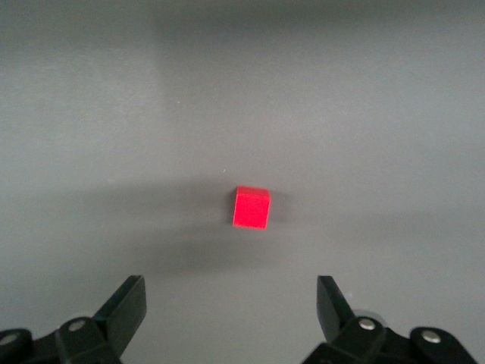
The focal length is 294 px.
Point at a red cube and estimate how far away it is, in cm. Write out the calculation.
Position in the image: (251, 208)
Opposite edges: (249, 228), (254, 188)
Apparent size = √((254 - 249)² + (228 - 188)²) = 40 px
Real size ≈ 4.3 cm
Distance from the camera = focal length · real size / apparent size = 294 · 4.3 / 40 = 31.6 cm
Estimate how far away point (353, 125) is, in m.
0.315
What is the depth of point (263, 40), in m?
0.298
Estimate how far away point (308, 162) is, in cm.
32.3
